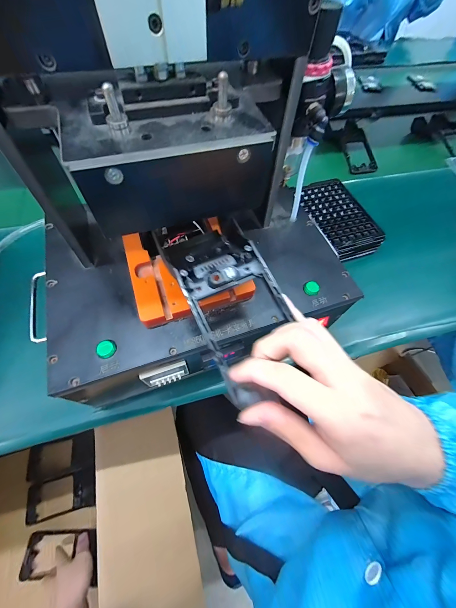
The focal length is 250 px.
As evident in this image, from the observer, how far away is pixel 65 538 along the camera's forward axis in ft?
1.740

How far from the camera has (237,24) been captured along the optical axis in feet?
0.511

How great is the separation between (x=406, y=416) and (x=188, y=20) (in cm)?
26.8

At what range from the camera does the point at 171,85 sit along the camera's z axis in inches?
6.04

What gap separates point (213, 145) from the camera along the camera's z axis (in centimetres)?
14.7

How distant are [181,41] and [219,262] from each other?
0.453 feet

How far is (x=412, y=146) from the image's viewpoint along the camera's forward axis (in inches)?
27.86

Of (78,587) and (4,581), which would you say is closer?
(78,587)

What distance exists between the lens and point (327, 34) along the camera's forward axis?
202 mm

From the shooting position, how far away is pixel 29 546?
20.26 inches

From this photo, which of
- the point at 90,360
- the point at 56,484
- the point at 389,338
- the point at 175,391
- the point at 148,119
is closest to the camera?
the point at 148,119

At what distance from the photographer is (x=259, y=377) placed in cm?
16.2

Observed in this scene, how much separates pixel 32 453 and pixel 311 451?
712 mm

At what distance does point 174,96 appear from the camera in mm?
157

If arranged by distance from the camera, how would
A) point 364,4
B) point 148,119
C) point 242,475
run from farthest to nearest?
point 364,4 → point 242,475 → point 148,119

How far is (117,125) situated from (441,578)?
398 mm

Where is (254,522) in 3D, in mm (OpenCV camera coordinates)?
(44, 369, 415)

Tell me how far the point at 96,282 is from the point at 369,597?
0.394 m

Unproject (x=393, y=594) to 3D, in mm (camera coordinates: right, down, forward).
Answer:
(142, 249, 211)

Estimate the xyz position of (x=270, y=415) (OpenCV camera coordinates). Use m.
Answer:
(0.029, 0.074, 0.165)

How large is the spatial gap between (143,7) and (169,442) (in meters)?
0.742

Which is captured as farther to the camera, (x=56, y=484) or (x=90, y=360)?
(x=56, y=484)

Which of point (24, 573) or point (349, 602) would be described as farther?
point (24, 573)
